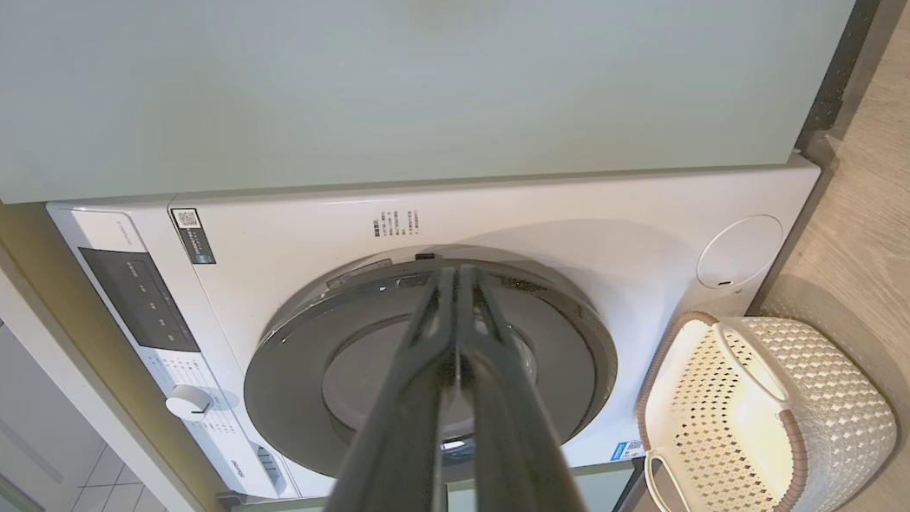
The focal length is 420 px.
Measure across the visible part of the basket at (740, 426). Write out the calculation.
Physical size ≈ 31.6 cm
Edge pixels: (639, 426), (895, 426)
Size in pixels = 895 − 639 = 256 px
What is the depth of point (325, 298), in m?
0.423
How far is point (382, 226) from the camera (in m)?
0.424
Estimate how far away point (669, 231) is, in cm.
47.5
